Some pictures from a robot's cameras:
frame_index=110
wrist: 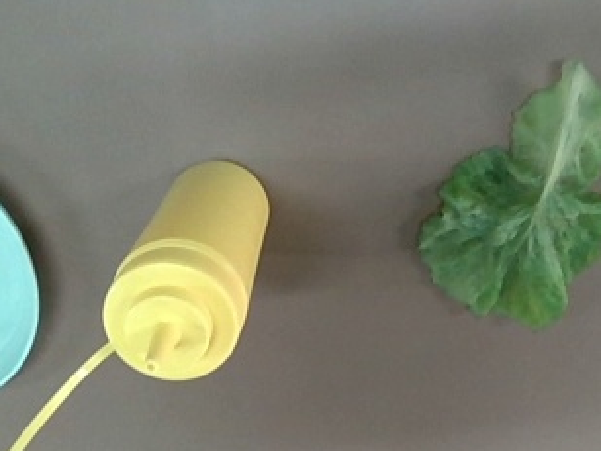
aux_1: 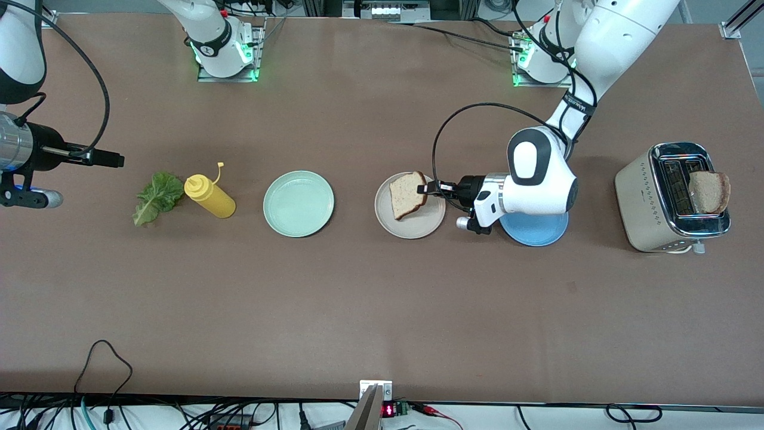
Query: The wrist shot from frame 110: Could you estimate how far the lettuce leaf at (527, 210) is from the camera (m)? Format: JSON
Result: {"result_m": 0.469}
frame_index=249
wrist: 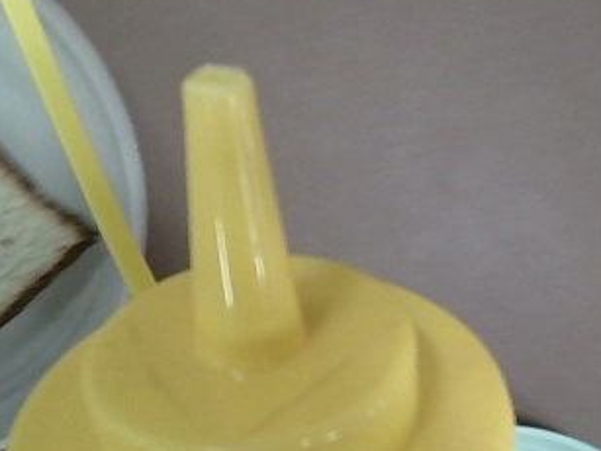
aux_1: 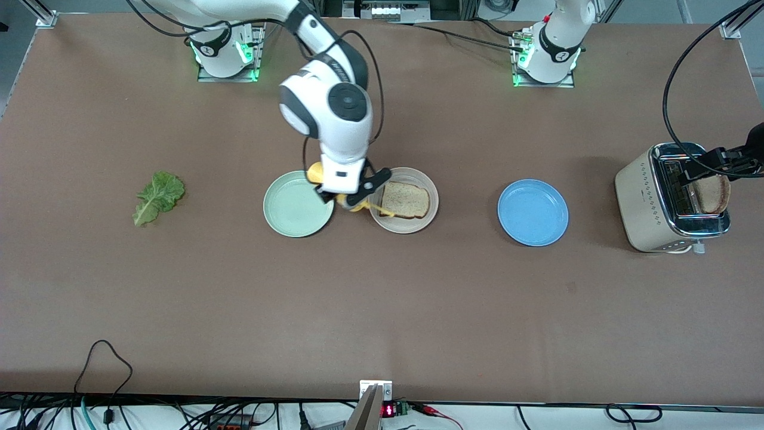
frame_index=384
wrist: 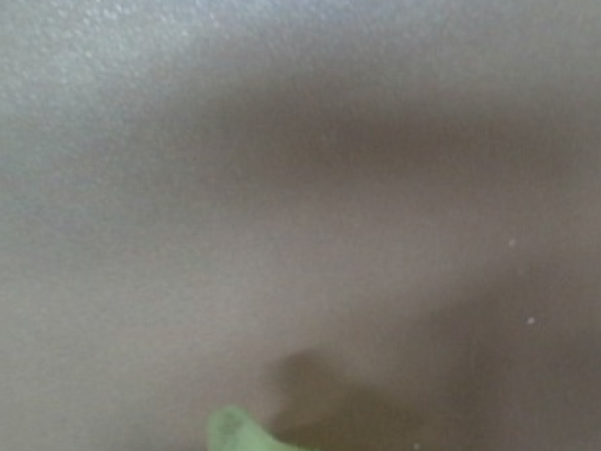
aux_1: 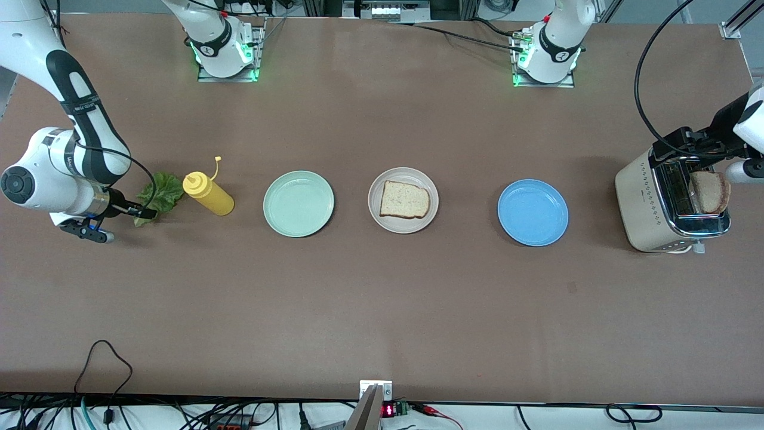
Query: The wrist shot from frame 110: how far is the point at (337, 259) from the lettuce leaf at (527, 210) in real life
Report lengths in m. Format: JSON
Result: {"result_m": 0.128}
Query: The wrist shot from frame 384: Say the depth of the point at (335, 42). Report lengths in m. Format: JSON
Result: {"result_m": 0.139}
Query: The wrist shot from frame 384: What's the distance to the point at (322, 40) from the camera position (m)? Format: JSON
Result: {"result_m": 0.139}
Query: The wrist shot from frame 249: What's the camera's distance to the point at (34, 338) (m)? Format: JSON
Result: {"result_m": 0.303}
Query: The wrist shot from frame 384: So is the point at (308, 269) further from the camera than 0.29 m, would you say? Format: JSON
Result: {"result": false}
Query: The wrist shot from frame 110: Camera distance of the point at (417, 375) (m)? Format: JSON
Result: {"result_m": 0.534}
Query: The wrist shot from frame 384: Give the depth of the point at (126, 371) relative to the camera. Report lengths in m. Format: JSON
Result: {"result_m": 0.155}
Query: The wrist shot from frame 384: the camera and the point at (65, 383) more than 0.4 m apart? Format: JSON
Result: {"result": false}
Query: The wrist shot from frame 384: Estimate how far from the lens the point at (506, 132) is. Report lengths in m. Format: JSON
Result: {"result_m": 0.140}
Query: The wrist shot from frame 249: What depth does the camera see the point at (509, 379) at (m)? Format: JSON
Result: {"result_m": 0.317}
